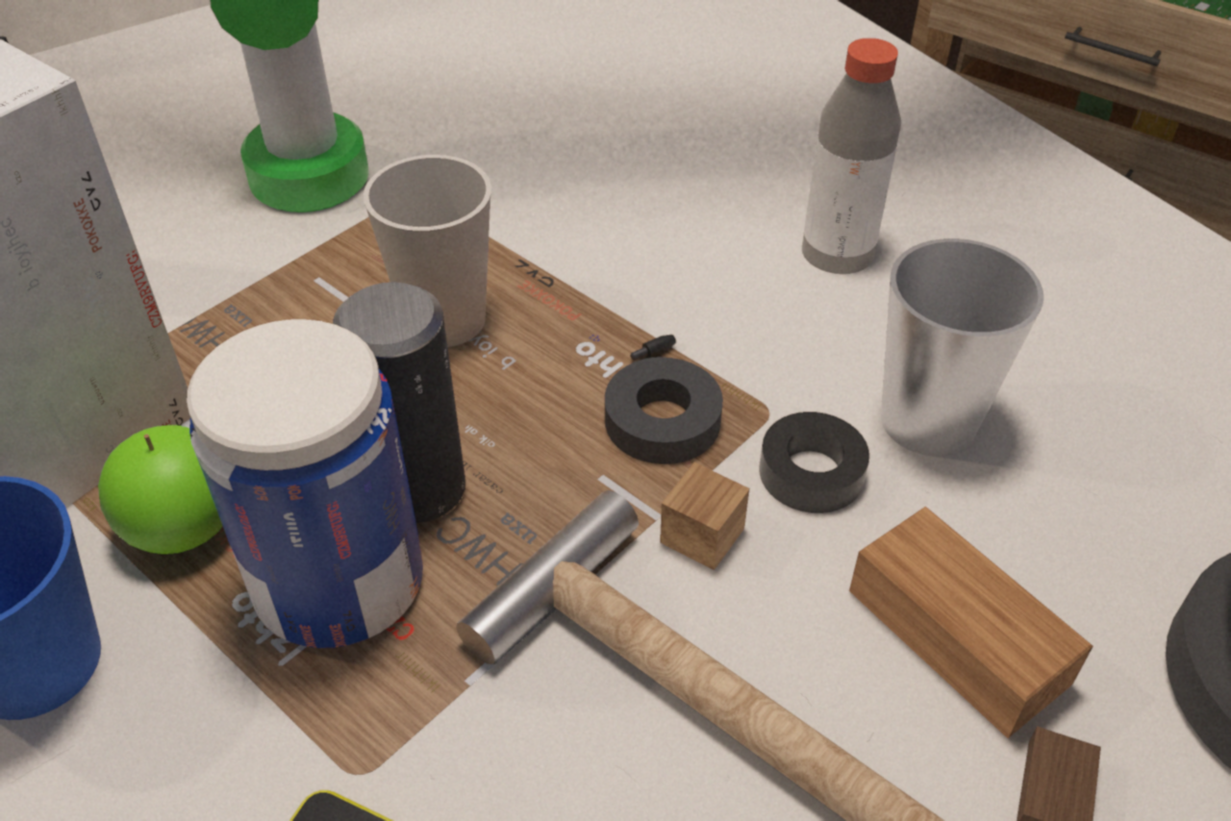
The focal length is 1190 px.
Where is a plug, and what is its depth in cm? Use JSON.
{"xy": [654, 347], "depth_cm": 73.8}
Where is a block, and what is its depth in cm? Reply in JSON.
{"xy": [968, 620], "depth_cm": 56.7}
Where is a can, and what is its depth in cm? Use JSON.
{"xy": [414, 386], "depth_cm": 57.6}
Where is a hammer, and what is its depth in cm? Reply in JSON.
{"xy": [673, 662], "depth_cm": 56.5}
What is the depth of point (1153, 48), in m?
1.76
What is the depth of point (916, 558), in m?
0.59
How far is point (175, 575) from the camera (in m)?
0.63
